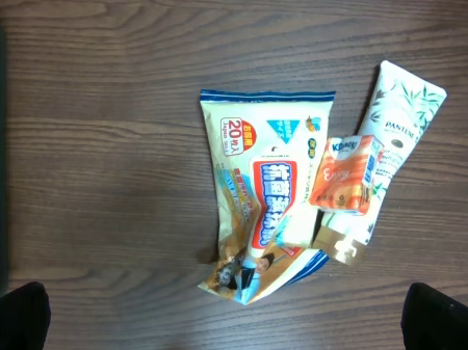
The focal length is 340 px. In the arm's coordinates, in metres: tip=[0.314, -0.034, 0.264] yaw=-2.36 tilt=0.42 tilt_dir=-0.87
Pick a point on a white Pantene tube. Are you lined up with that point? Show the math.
White Pantene tube: pixel (407, 99)
Where the gripper would land: (208, 204)
Gap right in the picture ≈ 0.200 m
Gap up in the picture ≈ 0.112 m
Picture right, in the arm's axes = (cos(yaw), sin(yaw)) = (cos(-2.36), sin(-2.36)) = (-0.710, -0.704)
Picture up, in the arm's axes = (-sin(yaw), cos(yaw)) = (0.704, -0.710)
Move = gap right * picture right + gap up * picture up = 0.200 * (-0.710, -0.704) + 0.112 * (0.704, -0.710) = (-0.063, -0.220) m
Target = tip + move = (0.314, -0.034) + (-0.063, -0.220) = (0.251, -0.254) m
Distance to move = sqrt((-0.063)^2 + (-0.220)^2) = 0.229 m
Lined up (within 0.02 m)? 0.229 >= 0.02, so no
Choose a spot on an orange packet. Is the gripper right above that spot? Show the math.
Orange packet: pixel (341, 192)
Where the gripper would land: (208, 204)
Gap right in the picture ≈ 0.128 m
Gap up in the picture ≈ 0.017 m
Picture right, in the arm's axes = (cos(yaw), sin(yaw)) = (cos(-2.36), sin(-2.36)) = (-0.710, -0.704)
Picture up, in the arm's axes = (-sin(yaw), cos(yaw)) = (0.704, -0.710)
Move = gap right * picture right + gap up * picture up = 0.128 * (-0.710, -0.704) + 0.017 * (0.704, -0.710) = (-0.079, -0.102) m
Target = tip + move = (0.314, -0.034) + (-0.079, -0.102) = (0.235, -0.136) m
Distance to move = sqrt((-0.079)^2 + (-0.102)^2) = 0.129 m
Lined up (within 0.02 m)? 0.129 >= 0.02, so no
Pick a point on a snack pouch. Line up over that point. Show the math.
Snack pouch: pixel (265, 125)
Where the gripper would land: (208, 204)
Gap right in the picture ≈ 0.053 m
Gap up in the picture ≈ 0.081 m
Picture right, in the arm's axes = (cos(yaw), sin(yaw)) = (cos(-2.36), sin(-2.36)) = (-0.710, -0.704)
Picture up, in the arm's axes = (-sin(yaw), cos(yaw)) = (0.704, -0.710)
Move = gap right * picture right + gap up * picture up = 0.053 * (-0.710, -0.704) + 0.081 * (0.704, -0.710) = (0.019, -0.095) m
Target = tip + move = (0.314, -0.034) + (0.019, -0.095) = (0.333, -0.129) m
Distance to move = sqrt(0.019^2 + (-0.095)^2) = 0.097 m
Already lined up (within 0.02 m)? 0.097 >= 0.02, so no
